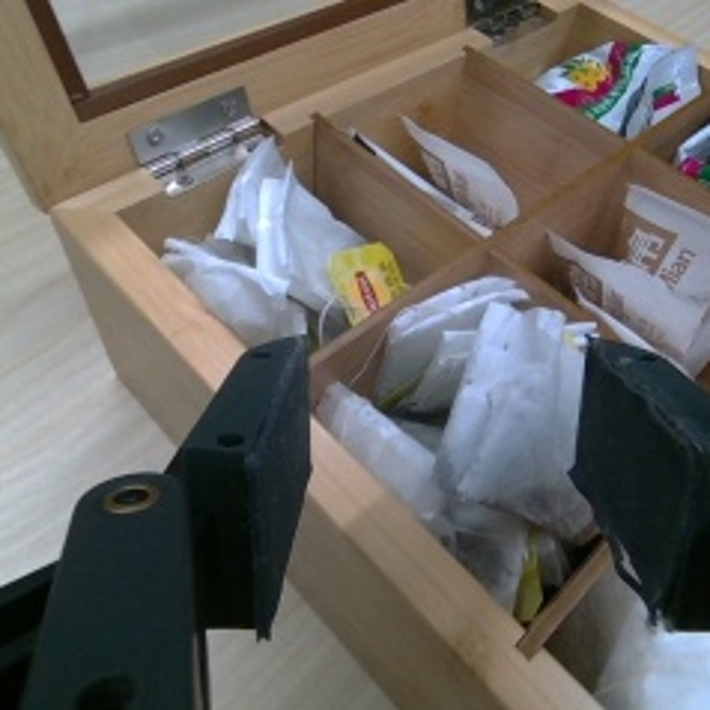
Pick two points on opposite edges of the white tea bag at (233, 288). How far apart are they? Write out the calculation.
Actual size ≈ 1.5 cm
Edges: (212, 310), (254, 268)
Apparent size = √((254 - 212)² + (310 - 268)²) = 59 px
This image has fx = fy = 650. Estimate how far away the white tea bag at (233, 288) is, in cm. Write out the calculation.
Distance = focal length · actual size / apparent size = 650 · 1.5 / 59 = 16.5 cm
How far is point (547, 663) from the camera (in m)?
0.111
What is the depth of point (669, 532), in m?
0.076
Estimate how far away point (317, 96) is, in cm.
20.4
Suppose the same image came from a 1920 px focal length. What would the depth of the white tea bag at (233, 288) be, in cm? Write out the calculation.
Distance = focal length · actual size / apparent size = 1920 · 1.5 / 59 = 48.8 cm
